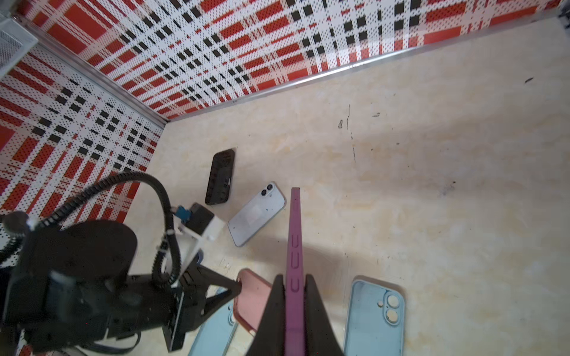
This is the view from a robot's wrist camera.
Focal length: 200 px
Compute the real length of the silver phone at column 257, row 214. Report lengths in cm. 15.0 centimeters
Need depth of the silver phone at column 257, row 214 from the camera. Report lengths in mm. 450 millimeters
